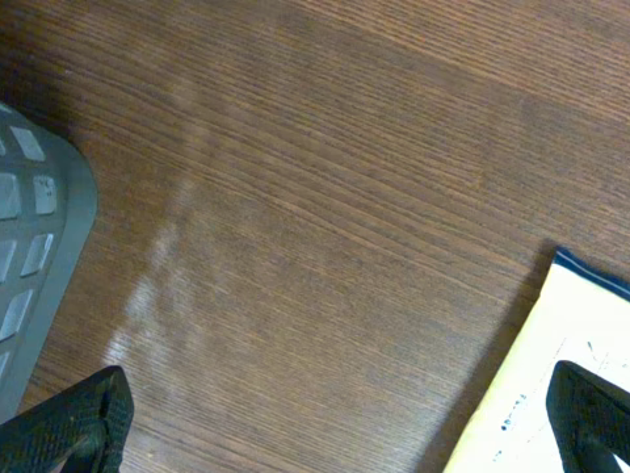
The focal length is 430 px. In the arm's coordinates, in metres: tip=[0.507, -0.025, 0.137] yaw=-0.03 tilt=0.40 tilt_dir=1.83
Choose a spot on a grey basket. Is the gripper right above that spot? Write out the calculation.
Grey basket: pixel (7, 178)
Where the gripper would land: (370, 279)
Gap right in the picture ~ -0.148 m
Gap up in the picture ~ 0.051 m
Picture right, in the arm's axes = (cos(yaw), sin(yaw)) = (cos(-0.03), sin(-0.03)) = (1.000, -0.030)
Picture up, in the arm's axes = (-sin(yaw), cos(yaw)) = (0.030, 1.000)
Move = gap right * picture right + gap up * picture up = -0.148 * (1.000, -0.030) + 0.051 * (0.030, 1.000) = (-0.146, 0.055) m
Goal = tip + move = (0.507, -0.025) + (-0.146, 0.055) = (0.361, 0.030) m
Distance to move = sqrt((-0.146)**2 + 0.055**2) = 0.156 m
Lined up (within 0.02 m)? 0.156 >= 0.02, so no
